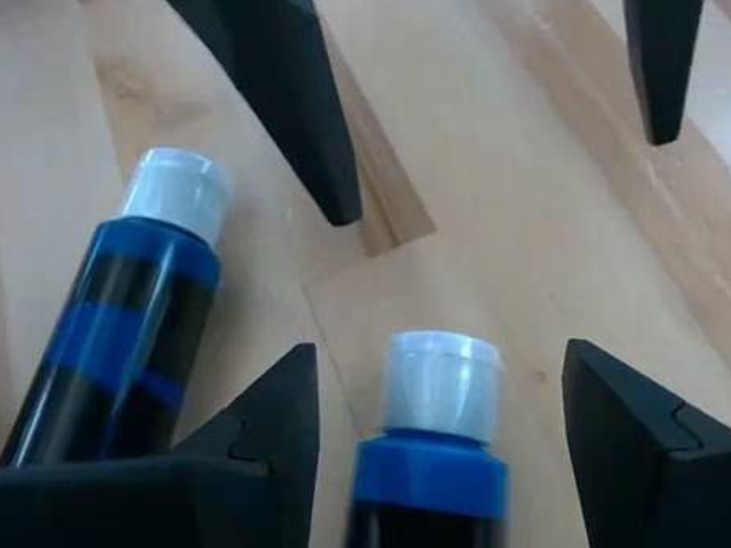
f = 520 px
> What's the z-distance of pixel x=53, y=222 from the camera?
approximately 173 mm
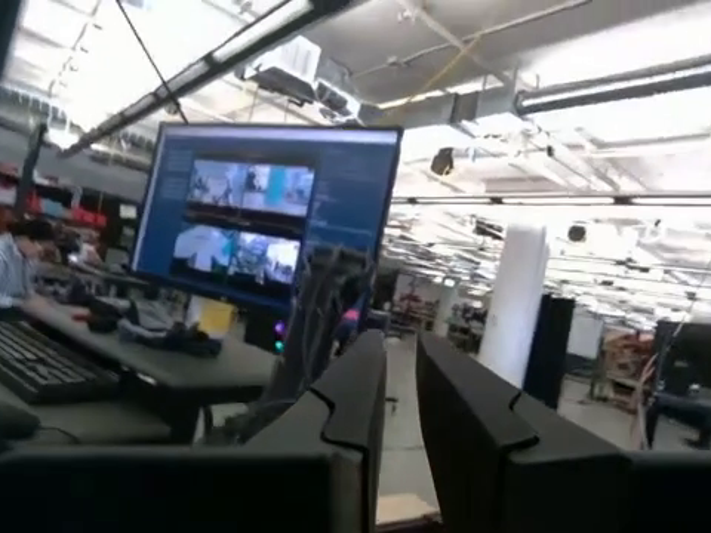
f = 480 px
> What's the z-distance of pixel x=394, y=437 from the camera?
approximately 3973 mm
